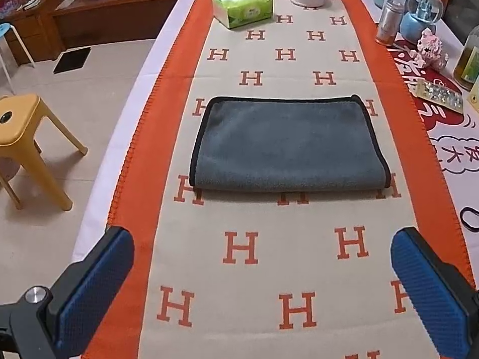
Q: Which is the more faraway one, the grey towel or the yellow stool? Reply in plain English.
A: Of the grey towel and the yellow stool, the one sitting further away is the yellow stool.
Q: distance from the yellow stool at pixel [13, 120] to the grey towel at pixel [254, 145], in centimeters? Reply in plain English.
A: From the yellow stool at pixel [13, 120] to the grey towel at pixel [254, 145] it is 110.0 centimeters.
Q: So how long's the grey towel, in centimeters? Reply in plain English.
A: In the real world, the longest dimension of the grey towel is about 29.3 centimeters.
